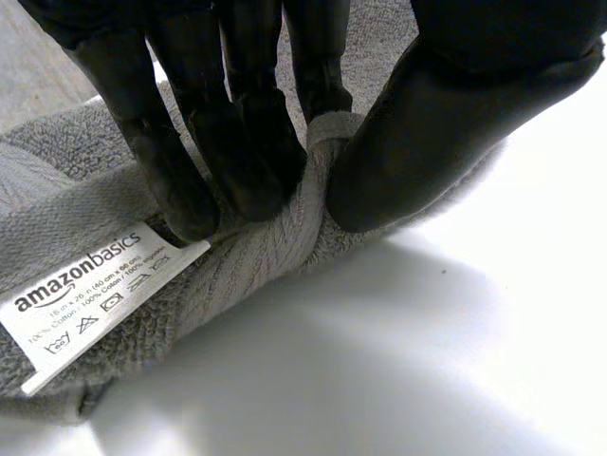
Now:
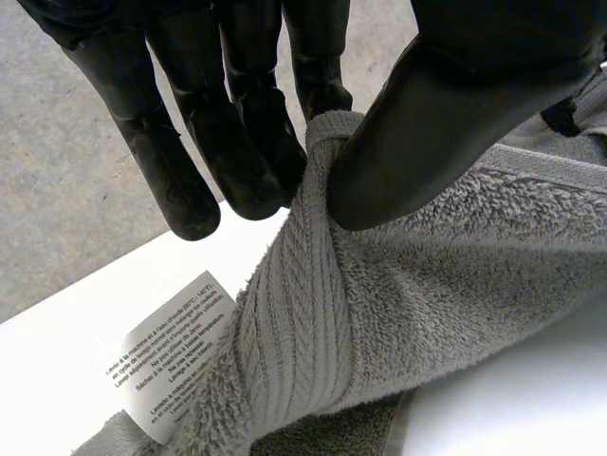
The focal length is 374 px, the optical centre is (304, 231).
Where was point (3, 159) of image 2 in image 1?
out of view
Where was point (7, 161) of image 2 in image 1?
out of view
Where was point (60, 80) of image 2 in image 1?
out of view
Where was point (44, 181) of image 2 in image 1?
out of view
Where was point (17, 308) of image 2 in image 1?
out of view
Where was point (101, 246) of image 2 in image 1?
out of view
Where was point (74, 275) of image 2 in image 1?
out of view
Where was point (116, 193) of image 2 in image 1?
out of view
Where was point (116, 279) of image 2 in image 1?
out of view
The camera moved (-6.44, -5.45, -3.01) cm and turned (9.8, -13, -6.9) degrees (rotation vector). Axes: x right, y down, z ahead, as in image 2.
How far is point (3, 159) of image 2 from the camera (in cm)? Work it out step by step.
Match in image 1: out of view, so can't triangulate
Depth ≈ 53.0 cm
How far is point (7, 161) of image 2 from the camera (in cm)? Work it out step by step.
Match in image 1: out of view, so can't triangulate
Depth ≈ 53.3 cm
